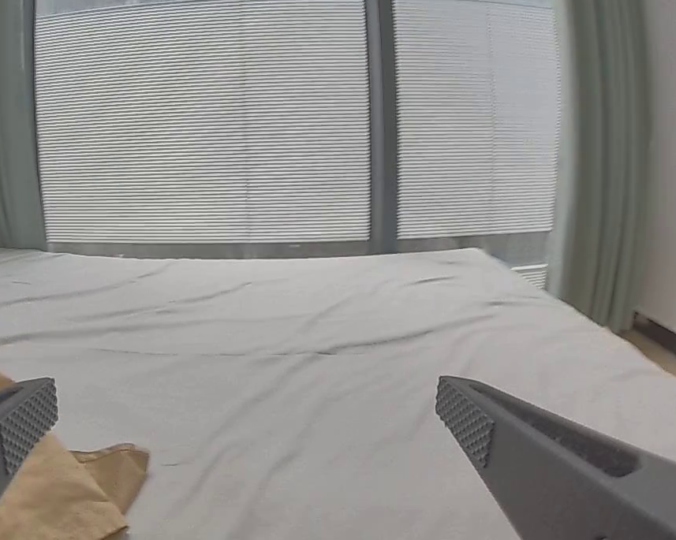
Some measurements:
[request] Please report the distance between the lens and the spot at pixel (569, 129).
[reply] 145.5 cm
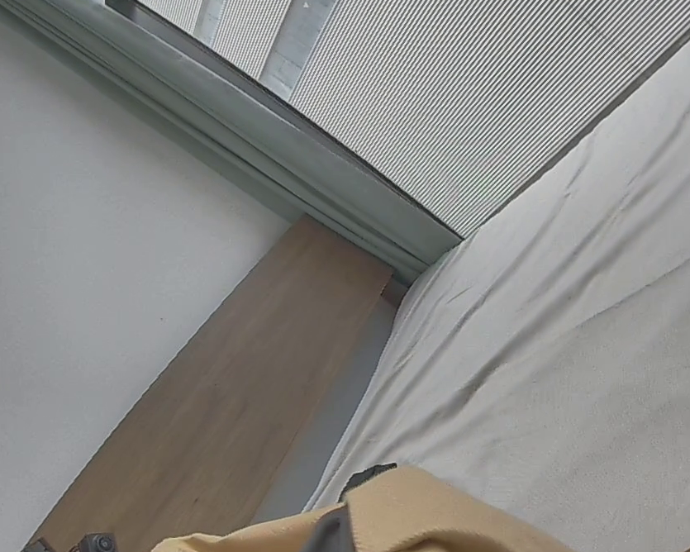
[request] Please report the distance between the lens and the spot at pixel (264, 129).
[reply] 136.8 cm
